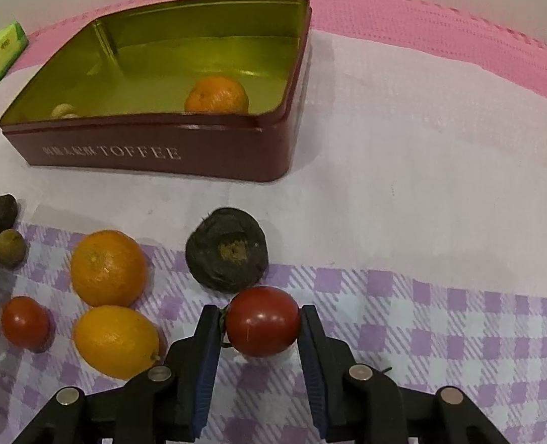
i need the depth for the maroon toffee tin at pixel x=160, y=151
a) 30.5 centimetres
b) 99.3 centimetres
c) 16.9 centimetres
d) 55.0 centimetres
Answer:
c) 16.9 centimetres
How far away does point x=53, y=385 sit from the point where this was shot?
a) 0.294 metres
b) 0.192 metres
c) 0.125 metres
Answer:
c) 0.125 metres
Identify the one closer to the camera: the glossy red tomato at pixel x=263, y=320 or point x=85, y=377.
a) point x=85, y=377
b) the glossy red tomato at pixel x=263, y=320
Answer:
b) the glossy red tomato at pixel x=263, y=320
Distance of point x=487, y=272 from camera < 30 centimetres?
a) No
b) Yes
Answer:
b) Yes
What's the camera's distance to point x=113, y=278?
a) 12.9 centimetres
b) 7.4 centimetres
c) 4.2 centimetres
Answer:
a) 12.9 centimetres
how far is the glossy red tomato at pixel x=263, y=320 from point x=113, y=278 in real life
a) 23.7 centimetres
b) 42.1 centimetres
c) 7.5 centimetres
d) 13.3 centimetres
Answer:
c) 7.5 centimetres
